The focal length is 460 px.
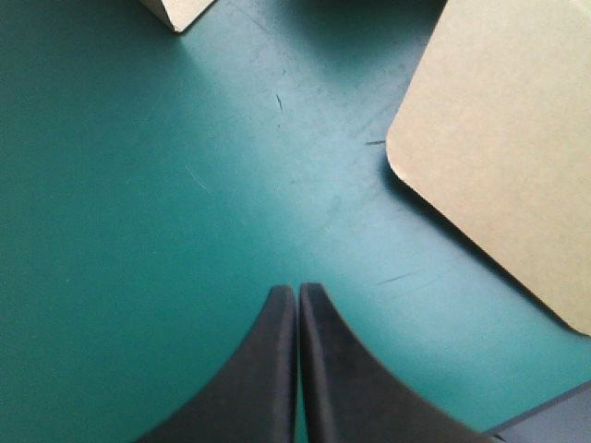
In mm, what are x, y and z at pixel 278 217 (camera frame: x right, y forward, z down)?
(-6, 209, 9)

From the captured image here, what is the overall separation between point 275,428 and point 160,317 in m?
0.159

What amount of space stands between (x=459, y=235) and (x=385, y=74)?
0.082 meters

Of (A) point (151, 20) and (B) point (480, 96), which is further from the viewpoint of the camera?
(A) point (151, 20)

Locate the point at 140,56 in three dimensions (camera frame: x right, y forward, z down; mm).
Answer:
(-77, 235, -73)

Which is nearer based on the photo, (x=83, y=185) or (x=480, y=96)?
(x=480, y=96)

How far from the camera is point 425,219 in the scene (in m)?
0.202

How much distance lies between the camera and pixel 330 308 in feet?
0.330

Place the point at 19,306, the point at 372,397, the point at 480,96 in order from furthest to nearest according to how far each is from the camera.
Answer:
the point at 19,306 → the point at 480,96 → the point at 372,397

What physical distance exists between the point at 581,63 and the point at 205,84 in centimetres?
15.8

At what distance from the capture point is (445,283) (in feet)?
0.640

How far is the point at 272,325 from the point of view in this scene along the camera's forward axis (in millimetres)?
93

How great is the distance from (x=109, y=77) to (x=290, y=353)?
197mm

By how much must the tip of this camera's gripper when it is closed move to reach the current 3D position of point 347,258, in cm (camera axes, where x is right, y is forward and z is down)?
(2.3, 8.2, -0.5)

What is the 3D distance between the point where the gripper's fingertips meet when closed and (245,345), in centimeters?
3.5

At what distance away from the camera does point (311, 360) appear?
0.084 metres

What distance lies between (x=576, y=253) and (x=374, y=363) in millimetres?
130

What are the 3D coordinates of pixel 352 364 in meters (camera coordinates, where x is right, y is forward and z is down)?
(0.010, 0.079, 0.029)

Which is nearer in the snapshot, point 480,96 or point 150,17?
point 480,96

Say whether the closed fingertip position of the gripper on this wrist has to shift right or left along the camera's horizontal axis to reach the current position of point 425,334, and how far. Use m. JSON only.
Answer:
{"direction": "right", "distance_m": 0.054}

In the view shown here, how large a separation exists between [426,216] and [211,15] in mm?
147

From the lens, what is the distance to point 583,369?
7.17 inches

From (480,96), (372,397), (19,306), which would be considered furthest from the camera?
(19,306)

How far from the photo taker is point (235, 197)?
21.4 centimetres

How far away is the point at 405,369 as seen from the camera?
19.0 centimetres

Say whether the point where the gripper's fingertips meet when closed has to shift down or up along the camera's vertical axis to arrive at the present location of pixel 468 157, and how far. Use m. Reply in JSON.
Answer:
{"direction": "up", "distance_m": 0.048}

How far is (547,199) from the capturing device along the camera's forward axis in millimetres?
170
